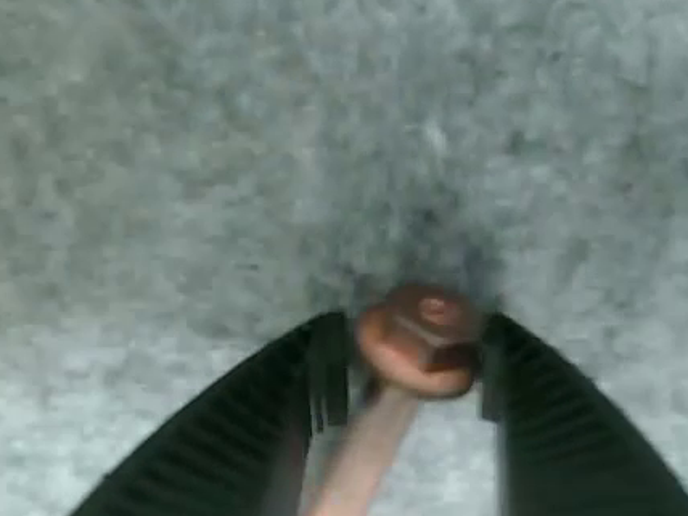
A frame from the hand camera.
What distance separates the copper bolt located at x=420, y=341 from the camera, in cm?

11.1 cm

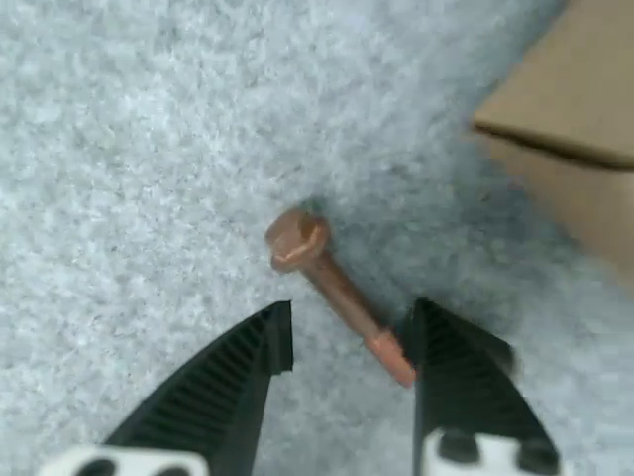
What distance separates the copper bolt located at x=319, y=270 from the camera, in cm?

13.5 cm

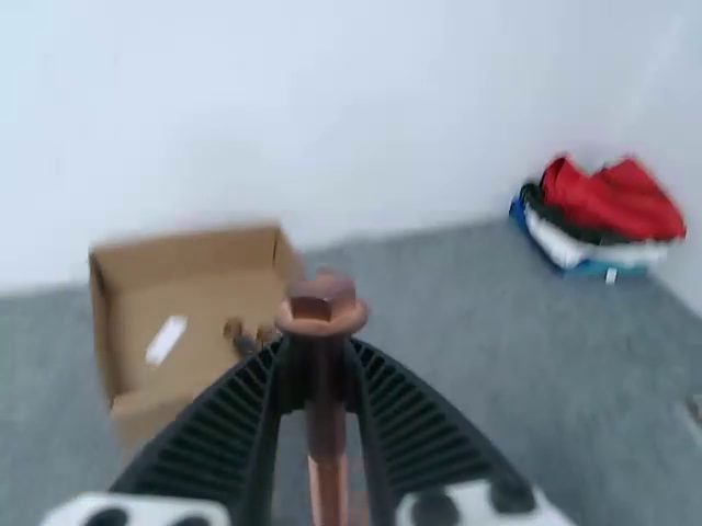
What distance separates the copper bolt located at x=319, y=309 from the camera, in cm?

11.7 cm

